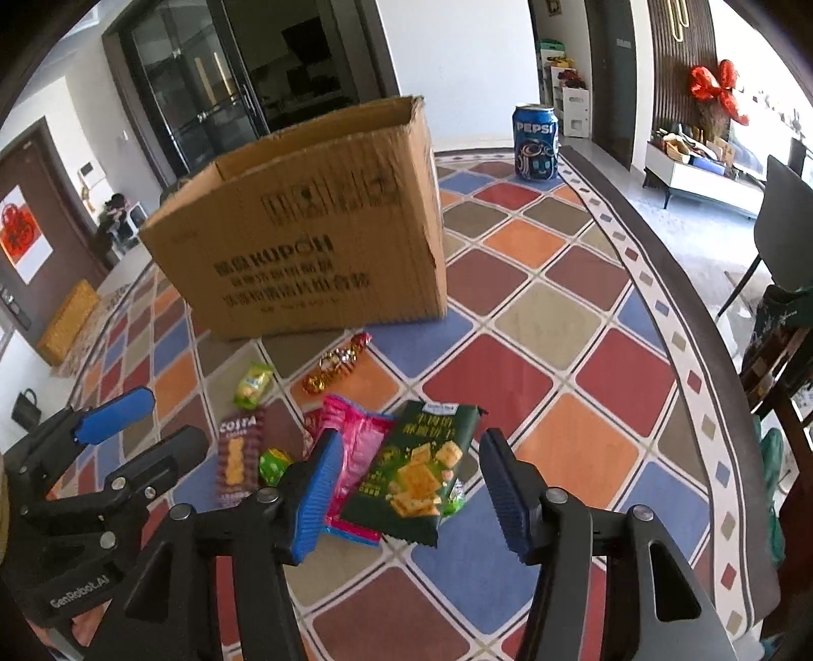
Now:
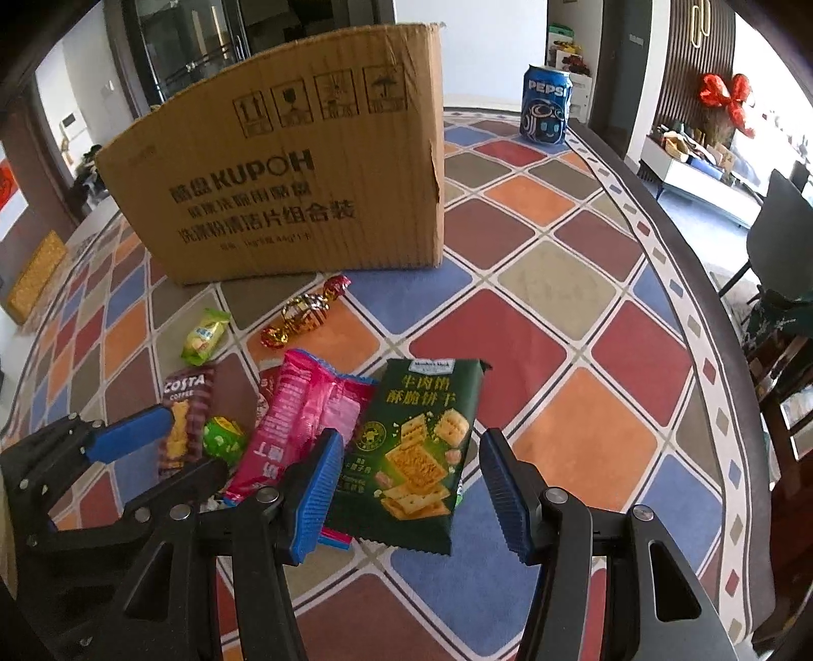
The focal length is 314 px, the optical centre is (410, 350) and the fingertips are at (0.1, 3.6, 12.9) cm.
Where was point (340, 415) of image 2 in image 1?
[369, 443]
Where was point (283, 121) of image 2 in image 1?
[304, 214]
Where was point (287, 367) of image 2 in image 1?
[326, 409]
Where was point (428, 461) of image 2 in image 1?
[428, 476]
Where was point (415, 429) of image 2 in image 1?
[422, 453]
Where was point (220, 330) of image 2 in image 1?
[266, 379]
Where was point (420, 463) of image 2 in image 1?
[422, 477]
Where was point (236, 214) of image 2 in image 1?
[273, 285]
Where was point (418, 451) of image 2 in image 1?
[422, 469]
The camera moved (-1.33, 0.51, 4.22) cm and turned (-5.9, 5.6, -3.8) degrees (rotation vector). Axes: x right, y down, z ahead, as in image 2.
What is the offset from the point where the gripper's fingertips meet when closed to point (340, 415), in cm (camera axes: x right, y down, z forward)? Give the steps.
In image 1: (369, 443)
Lens distortion: small
With the camera's turn undone = (369, 443) rotated by (5.9, -5.6, 3.8) degrees = (334, 406)
Shift in y = 406 - 415 = -9 px, too small to triangulate
Depth ≈ 13.3 cm
Right of the camera = (x - centre x) × depth / focal length = (340 - 410) × 13.3 / 314 = -3.0 cm
Down from the camera = (y - centre y) × depth / focal length = (415 - 350) × 13.3 / 314 = 2.8 cm
Offset = (right, down, depth) - fingertips = (-3.0, 2.8, 13.3) - (0.1, 3.6, 12.9) = (-3.1, -0.8, 0.4) cm
Is that point where the fingertips would close? maybe
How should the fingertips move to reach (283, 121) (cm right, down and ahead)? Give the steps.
In image 1: (304, 214)
Lens distortion: too large to triangulate
Depth ≈ 10.9 cm
Right of the camera ≈ -6.0 cm
Down from the camera ≈ -10.7 cm
Offset = (right, down, depth) - fingertips = (-6.0, -10.7, 10.9) - (0.1, 3.6, 12.9) = (-6.1, -14.3, -2.0) cm
Is that point where the fingertips would close? no
